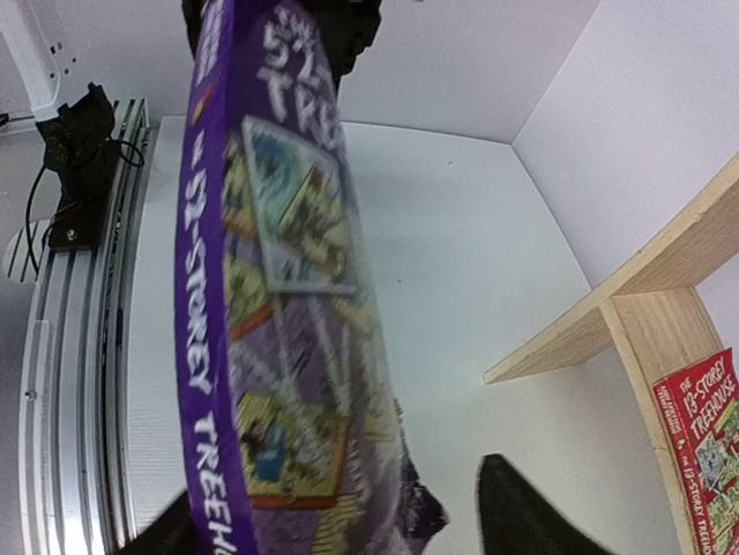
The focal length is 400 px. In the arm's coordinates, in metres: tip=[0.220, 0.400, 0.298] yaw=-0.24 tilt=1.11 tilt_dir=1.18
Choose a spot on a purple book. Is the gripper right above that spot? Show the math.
Purple book: at (199, 370)
Spot straight below the gripper: (272, 513)
Offset right in the picture ≈ -0.039 m
Offset up in the picture ≈ 0.012 m
Picture right, in the arm's axes = (cos(yaw), sin(yaw)) = (cos(-0.24), sin(-0.24)) = (0.971, -0.238)
Picture up, in the arm's axes = (-sin(yaw), cos(yaw)) = (0.238, 0.971)
Move = offset right × picture right + offset up × picture up = -0.039 × (0.971, -0.238) + 0.012 × (0.238, 0.971) = (-0.035, 0.021) m
Target = tip + move = (0.220, 0.400) + (-0.035, 0.021) = (0.185, 0.421) m
Distance to move = √((-0.035)² + 0.021²) = 0.041 m
Lined up (within 0.02 m)? 0.041 ≥ 0.02, so no
